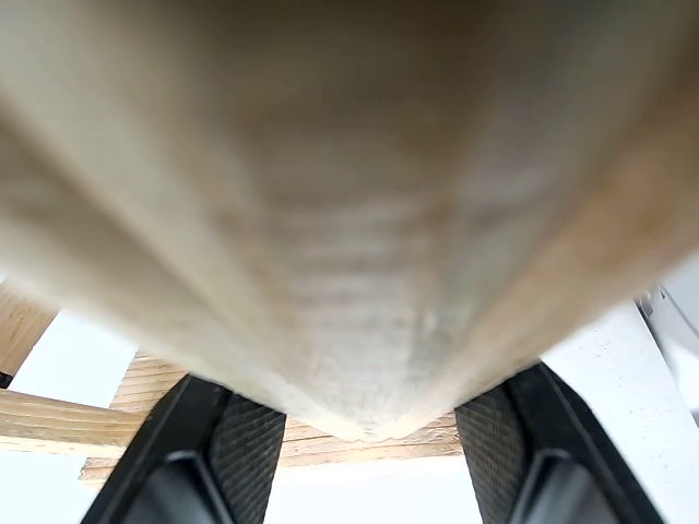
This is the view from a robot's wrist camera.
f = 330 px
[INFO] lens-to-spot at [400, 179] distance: 4 cm
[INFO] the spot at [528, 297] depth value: 5 cm
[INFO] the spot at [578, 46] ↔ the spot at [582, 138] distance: 1 cm
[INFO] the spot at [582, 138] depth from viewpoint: 4 cm
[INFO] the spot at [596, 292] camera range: 5 cm
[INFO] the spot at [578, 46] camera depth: 3 cm
